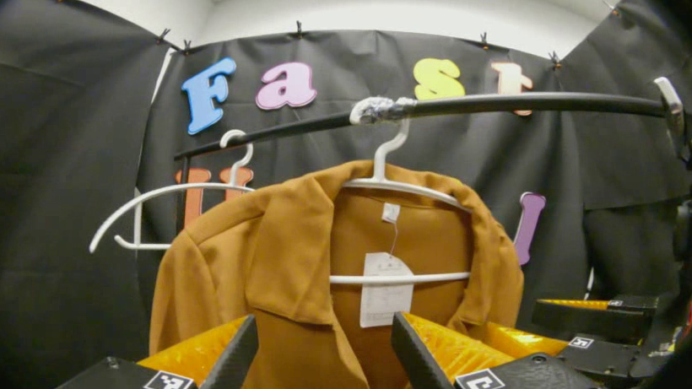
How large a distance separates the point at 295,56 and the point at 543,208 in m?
1.012

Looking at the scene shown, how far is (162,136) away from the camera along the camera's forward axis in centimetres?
79.7

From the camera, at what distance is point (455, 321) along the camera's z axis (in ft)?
0.702

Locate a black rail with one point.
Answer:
(532, 104)

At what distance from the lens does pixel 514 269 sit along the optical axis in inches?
9.08

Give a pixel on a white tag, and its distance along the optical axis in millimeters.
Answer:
(384, 289), 229 millimeters

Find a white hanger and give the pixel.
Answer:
(386,184)

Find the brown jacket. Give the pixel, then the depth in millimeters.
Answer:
(305,348), 190 millimeters

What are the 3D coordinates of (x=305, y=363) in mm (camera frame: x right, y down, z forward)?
(-33, 163, 189)

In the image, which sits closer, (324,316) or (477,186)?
(324,316)

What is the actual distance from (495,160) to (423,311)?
68.1 cm

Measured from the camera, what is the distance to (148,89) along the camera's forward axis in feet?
2.440

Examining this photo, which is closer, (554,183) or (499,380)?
(499,380)

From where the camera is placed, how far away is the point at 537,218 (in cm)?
71.2

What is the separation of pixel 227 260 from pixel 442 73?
2.921ft

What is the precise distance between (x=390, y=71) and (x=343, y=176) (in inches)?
29.75

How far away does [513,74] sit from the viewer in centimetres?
75.6

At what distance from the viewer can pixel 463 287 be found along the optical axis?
0.233 metres

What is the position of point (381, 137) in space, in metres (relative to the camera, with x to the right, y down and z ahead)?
(0.105, -0.187, 0.778)

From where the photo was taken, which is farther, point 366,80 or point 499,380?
point 366,80

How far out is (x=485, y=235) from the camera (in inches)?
8.67
